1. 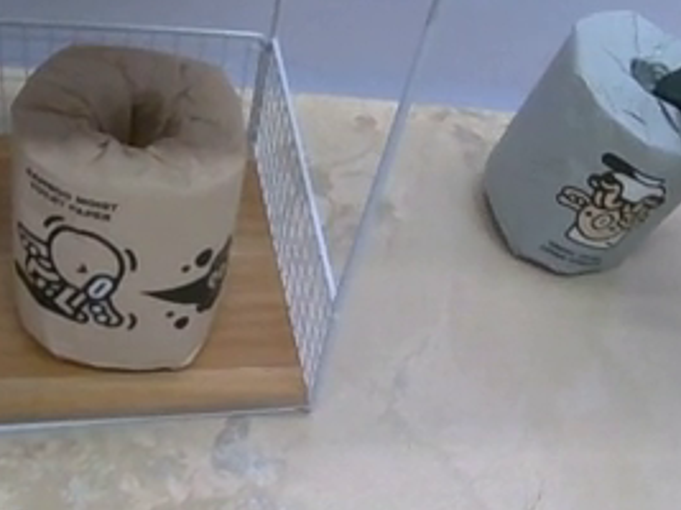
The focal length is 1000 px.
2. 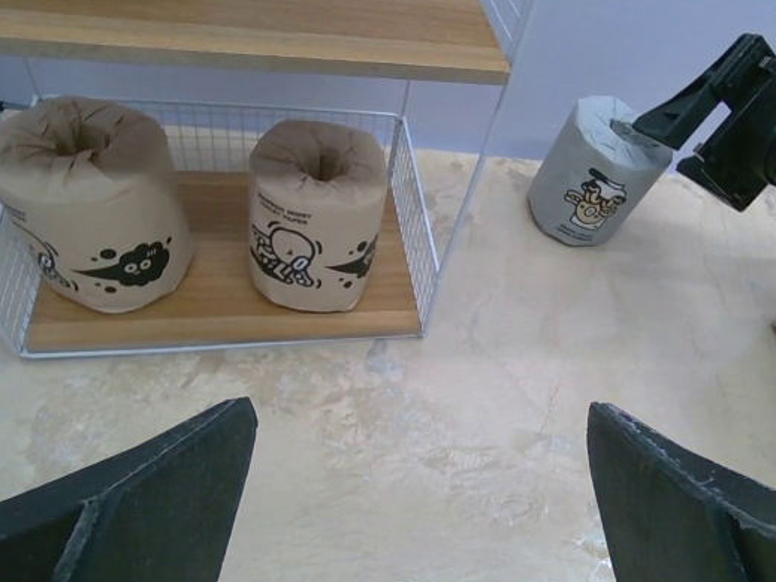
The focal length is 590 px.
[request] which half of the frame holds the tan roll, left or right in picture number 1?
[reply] left
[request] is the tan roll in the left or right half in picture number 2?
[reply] left
